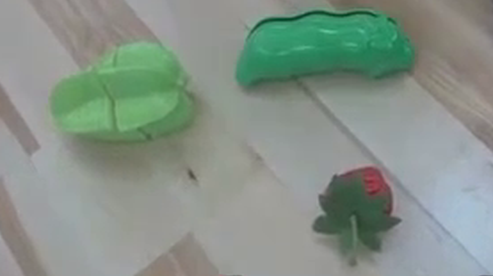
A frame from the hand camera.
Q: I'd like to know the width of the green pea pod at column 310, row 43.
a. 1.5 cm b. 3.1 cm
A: b
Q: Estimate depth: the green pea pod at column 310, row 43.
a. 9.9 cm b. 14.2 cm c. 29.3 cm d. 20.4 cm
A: c
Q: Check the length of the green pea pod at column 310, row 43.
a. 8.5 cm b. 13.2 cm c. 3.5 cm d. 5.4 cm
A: a
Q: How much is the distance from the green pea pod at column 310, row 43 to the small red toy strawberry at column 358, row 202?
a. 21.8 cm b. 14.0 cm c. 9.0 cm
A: c
